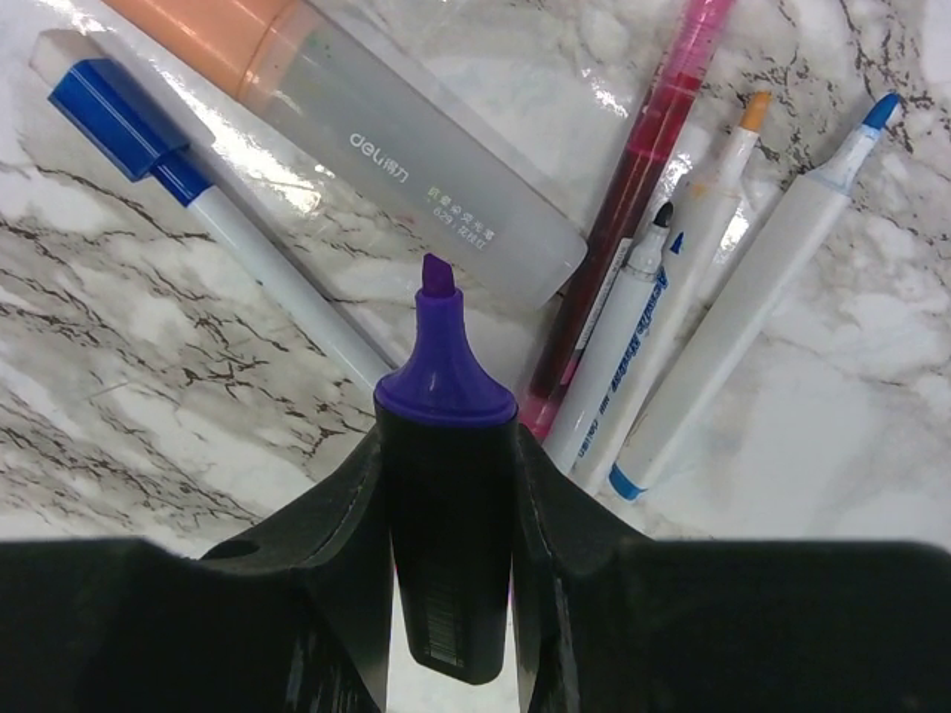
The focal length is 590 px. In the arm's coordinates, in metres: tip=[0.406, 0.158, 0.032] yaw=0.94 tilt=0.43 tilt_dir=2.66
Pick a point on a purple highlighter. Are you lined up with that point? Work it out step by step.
Purple highlighter: pixel (442, 372)
Where the gripper would land: (455, 436)
Offset right in the image: about 0.003 m
Offset up in the image: about 0.037 m
Image right, in the arm's axes = (cos(yaw), sin(yaw)) = (cos(0.94), sin(0.94)) = (0.590, 0.808)
Image up, in the arm's axes = (-sin(yaw), cos(yaw)) = (-0.808, 0.590)
Move = offset right * image right + offset up * image up = 0.003 * (0.590, 0.808) + 0.037 * (-0.808, 0.590) = (-0.028, 0.024) m
New position = tip + move = (0.406, 0.158) + (-0.028, 0.024) = (0.378, 0.182) m
Distance to move = sqrt((-0.028)^2 + 0.024^2) = 0.037 m
Lined up (within 0.02 m)? 0.037 >= 0.02, so no
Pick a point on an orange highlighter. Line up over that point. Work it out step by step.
Orange highlighter: pixel (431, 164)
Where the gripper would land: (455, 436)
Offset right in the image: about -0.003 m
Offset up in the image: about 0.067 m
Image right, in the arm's axes = (cos(yaw), sin(yaw)) = (cos(0.94), sin(0.94)) = (0.590, 0.808)
Image up, in the arm's axes = (-sin(yaw), cos(yaw)) = (-0.808, 0.590)
Move = offset right * image right + offset up * image up = -0.003 * (0.590, 0.808) + 0.067 * (-0.808, 0.590) = (-0.056, 0.037) m
New position = tip + move = (0.406, 0.158) + (-0.056, 0.037) = (0.350, 0.195) m
Distance to move = sqrt((-0.056)^2 + 0.037^2) = 0.067 m
Lined up to begin with (within 0.02 m)? 0.067 >= 0.02, so no
